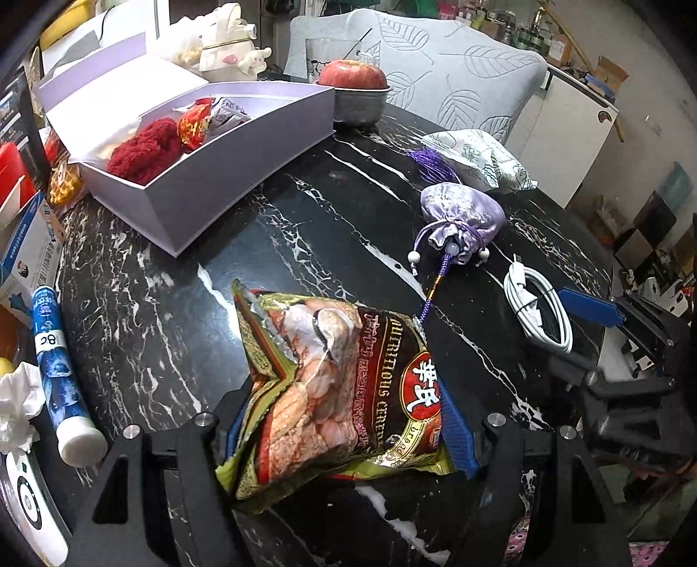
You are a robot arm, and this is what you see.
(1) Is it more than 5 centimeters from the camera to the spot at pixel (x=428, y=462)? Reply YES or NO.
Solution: YES
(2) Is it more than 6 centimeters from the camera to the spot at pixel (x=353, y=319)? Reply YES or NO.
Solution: YES
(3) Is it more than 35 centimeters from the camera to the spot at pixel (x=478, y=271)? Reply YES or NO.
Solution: NO
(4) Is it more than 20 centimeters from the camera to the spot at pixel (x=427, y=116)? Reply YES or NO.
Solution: YES
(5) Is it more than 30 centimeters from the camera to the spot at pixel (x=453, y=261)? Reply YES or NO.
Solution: NO
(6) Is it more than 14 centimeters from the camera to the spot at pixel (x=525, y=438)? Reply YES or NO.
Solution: NO
